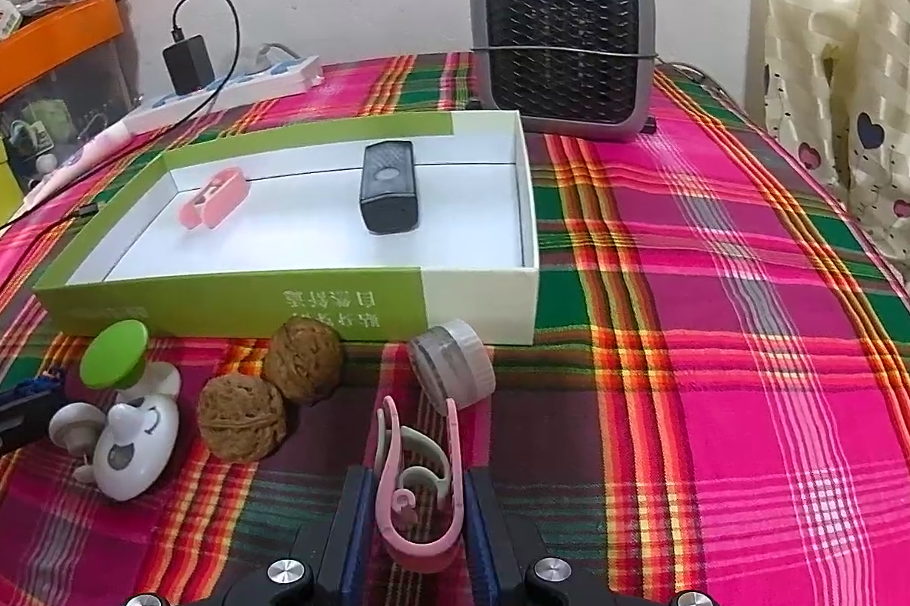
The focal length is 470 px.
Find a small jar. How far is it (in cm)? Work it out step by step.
Position in the image: (455, 367)
Edges: (434, 327), (472, 405)
Apparent size = sqrt((472 - 434)**2 + (405 - 327)**2) = 87 px
True size ~ 2.6 cm
Depth = focal length * true size / apparent size = 470 * 2.6 / 87 = 14.0 cm
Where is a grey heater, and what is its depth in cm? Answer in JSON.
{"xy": [562, 52], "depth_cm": 23.2}
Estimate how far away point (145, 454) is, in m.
0.133
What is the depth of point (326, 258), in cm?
21.7
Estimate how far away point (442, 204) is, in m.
0.235
